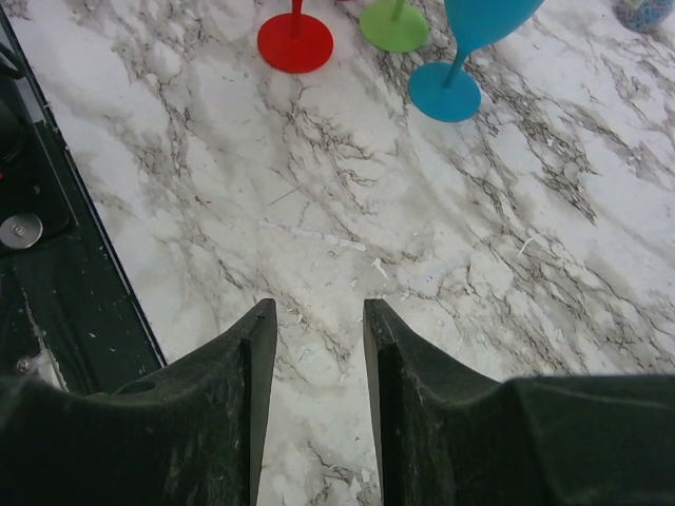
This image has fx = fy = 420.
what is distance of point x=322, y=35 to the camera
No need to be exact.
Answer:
16 inches
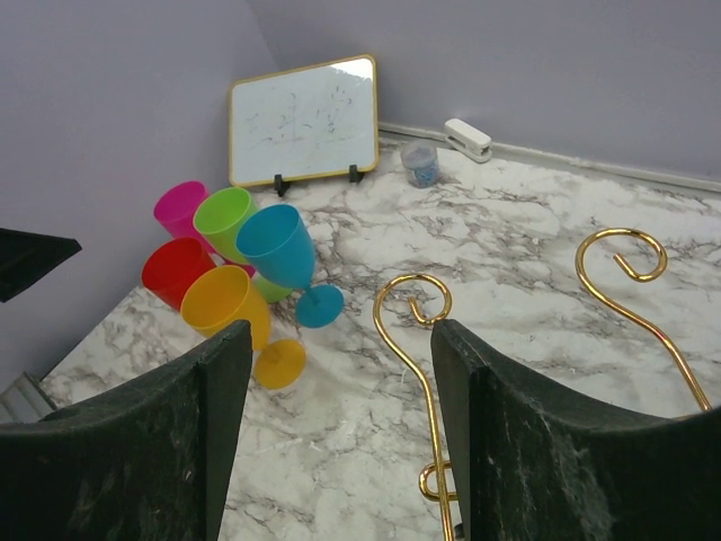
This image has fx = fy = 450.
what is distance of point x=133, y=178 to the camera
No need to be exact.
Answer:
31 inches
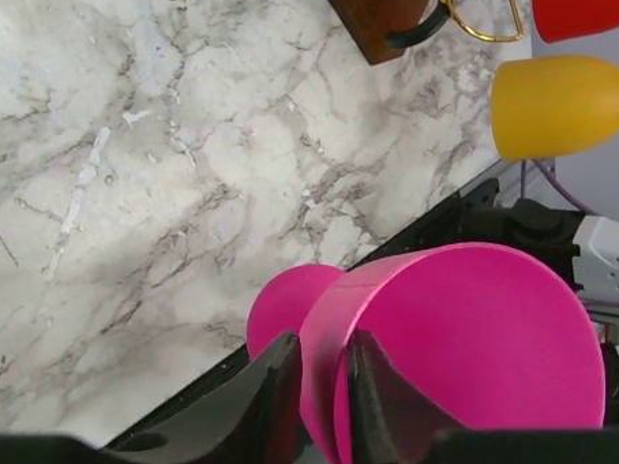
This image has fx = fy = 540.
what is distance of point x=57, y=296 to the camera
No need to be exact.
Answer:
12 inches
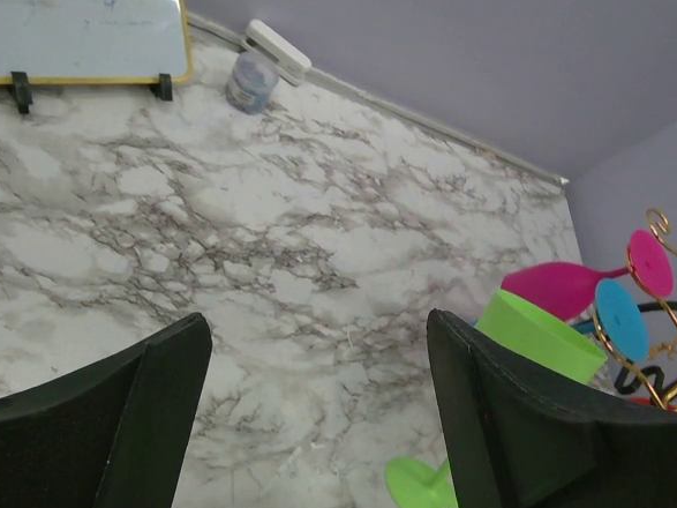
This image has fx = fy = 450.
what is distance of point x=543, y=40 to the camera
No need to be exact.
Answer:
27 inches
